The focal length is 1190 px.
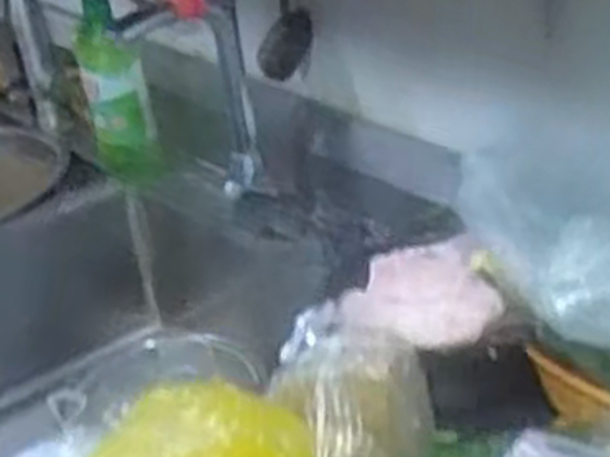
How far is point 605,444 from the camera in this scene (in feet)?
2.82

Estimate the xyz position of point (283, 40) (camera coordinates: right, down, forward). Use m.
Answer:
(-0.024, -0.217, 1.381)

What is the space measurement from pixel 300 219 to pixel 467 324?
1.472 ft

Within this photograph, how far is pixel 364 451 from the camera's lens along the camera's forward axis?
35.27 inches

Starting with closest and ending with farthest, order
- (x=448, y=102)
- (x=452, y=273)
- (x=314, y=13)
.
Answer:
(x=452, y=273) → (x=448, y=102) → (x=314, y=13)

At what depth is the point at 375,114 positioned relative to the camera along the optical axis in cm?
131.8

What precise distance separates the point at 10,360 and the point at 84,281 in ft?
0.48

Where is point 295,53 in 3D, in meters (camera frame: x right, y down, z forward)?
(-0.011, -0.201, 1.375)

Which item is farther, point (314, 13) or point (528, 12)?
point (314, 13)

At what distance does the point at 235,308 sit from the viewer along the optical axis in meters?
1.60

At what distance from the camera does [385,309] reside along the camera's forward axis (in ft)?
3.38

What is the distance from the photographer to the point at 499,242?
0.88m

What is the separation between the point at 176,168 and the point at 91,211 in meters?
0.13

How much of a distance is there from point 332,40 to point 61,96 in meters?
0.65

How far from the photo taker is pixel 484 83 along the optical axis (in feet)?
3.58

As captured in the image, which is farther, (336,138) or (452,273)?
(336,138)

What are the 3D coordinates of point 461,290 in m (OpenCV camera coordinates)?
(0.131, 0.052, 0.999)

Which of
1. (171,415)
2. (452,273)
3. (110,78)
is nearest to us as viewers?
(171,415)

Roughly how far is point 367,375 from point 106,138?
827 millimetres

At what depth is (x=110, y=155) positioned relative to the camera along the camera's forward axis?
161.6 cm

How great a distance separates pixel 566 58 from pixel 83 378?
30.85 inches

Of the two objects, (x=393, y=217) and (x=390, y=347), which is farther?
(x=393, y=217)

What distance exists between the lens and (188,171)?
5.366 feet
